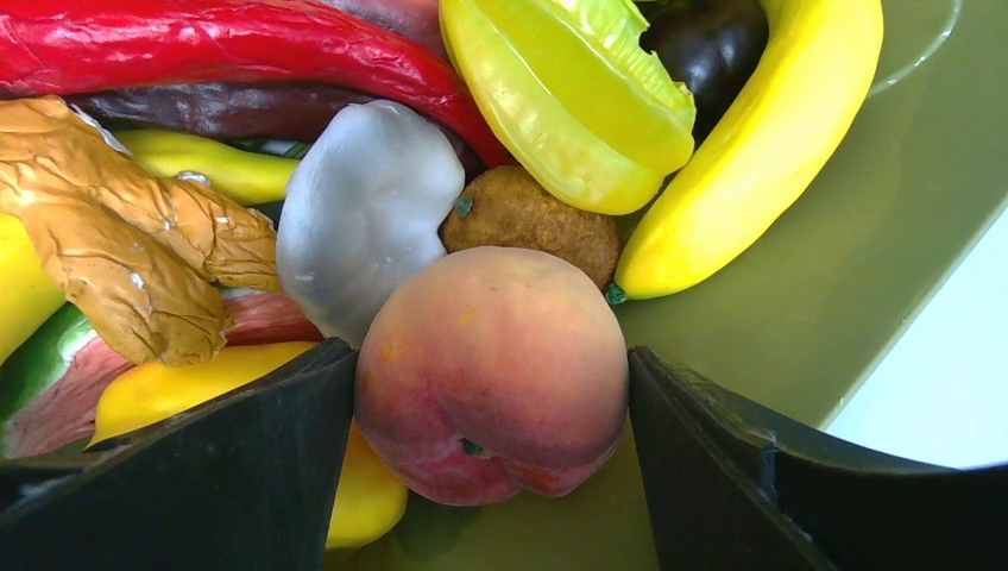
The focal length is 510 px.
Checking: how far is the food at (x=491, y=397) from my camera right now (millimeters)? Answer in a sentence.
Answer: Relative to the camera, the food at (x=491, y=397) sits at a depth of 112 mm.
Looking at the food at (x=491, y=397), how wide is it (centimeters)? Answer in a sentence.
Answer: The breadth of the food at (x=491, y=397) is about 7 cm.
